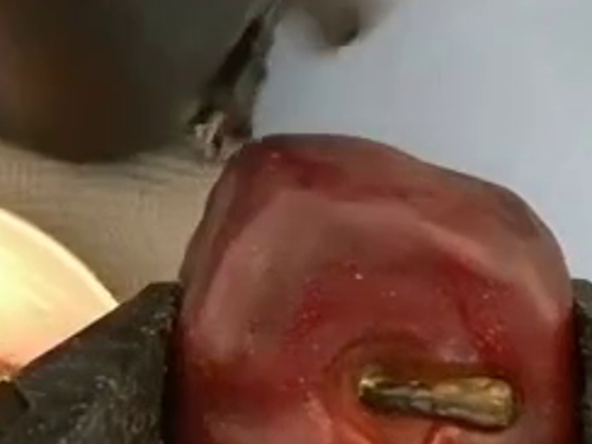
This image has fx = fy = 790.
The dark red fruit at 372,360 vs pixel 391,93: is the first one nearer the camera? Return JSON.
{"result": true}
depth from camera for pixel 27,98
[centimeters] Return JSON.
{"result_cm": 21.2}
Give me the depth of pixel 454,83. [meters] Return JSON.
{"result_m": 0.276}
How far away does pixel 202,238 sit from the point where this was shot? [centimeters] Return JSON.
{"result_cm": 9.9}
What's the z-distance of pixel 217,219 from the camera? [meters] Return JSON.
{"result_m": 0.098}
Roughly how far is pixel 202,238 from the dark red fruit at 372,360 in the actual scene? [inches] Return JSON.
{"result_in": 1.0}
